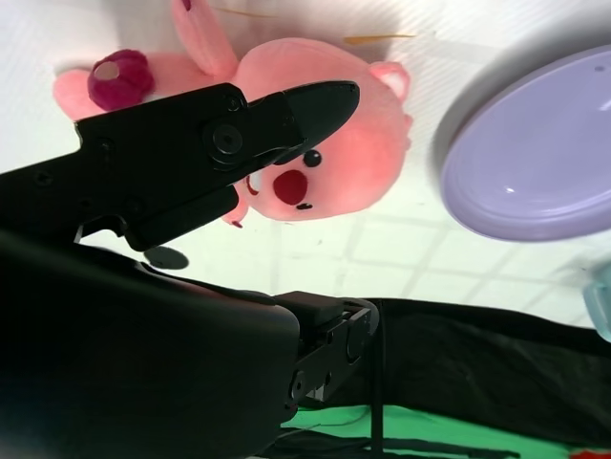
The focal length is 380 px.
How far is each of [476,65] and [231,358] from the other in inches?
9.62

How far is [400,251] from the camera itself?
1.341ft

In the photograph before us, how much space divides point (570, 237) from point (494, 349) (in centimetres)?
49.4

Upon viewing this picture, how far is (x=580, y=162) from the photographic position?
0.291 metres

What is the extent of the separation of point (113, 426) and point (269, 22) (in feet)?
0.752

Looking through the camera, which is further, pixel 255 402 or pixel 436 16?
pixel 436 16

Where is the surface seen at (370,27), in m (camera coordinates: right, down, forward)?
(0.037, -0.123, 0.224)

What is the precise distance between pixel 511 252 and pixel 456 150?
0.174 meters

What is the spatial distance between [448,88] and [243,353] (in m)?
0.241

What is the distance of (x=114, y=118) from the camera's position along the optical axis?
0.229 feet

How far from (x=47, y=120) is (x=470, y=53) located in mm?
309

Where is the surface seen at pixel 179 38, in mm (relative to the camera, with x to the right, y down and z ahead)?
(-79, -118, 228)

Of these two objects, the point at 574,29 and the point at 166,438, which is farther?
the point at 574,29

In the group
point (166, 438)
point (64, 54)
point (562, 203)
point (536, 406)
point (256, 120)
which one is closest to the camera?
point (166, 438)

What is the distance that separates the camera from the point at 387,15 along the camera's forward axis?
0.714ft

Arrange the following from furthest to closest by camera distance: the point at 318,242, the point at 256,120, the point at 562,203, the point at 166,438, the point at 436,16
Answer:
the point at 318,242, the point at 562,203, the point at 436,16, the point at 256,120, the point at 166,438

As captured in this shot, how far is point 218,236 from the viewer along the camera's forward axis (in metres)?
0.407

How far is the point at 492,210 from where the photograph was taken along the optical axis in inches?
13.32

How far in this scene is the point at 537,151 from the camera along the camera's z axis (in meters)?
0.283

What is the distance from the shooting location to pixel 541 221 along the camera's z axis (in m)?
0.346

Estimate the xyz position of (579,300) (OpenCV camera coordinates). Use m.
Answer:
(0.345, 0.087, 0.474)

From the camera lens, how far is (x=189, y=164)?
78mm

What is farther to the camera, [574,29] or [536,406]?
[536,406]
